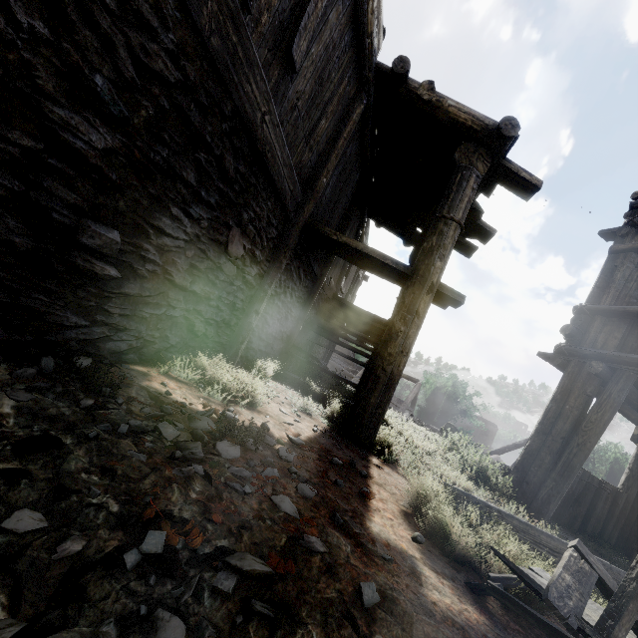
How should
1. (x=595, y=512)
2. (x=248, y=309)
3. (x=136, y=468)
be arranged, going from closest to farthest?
(x=136, y=468) < (x=248, y=309) < (x=595, y=512)

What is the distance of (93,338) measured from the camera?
89.9 inches

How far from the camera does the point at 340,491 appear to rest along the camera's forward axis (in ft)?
7.49

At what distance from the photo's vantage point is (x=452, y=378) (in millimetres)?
38938

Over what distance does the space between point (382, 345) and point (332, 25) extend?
12.4 feet

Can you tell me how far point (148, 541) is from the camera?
1083 mm

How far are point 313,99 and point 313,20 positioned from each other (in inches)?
33.7

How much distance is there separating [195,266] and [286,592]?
253 centimetres

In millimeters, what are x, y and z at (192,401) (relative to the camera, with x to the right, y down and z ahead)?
(-1016, 663, 2570)

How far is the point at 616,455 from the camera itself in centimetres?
2845

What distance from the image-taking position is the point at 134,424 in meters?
1.69

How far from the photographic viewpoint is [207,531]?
4.12ft

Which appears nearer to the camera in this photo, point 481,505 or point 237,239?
point 481,505

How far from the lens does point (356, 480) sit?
2.68 m

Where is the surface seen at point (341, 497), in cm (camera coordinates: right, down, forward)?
(15, 123, 219)

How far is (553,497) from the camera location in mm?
4969

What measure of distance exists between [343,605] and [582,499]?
759 cm

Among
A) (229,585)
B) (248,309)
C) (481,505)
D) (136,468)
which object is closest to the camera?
(229,585)

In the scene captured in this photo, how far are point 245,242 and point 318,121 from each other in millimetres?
2029

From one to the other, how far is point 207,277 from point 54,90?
6.08 ft

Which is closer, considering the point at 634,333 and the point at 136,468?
the point at 136,468

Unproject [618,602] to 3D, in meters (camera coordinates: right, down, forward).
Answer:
(1.27, 1.20, 1.35)
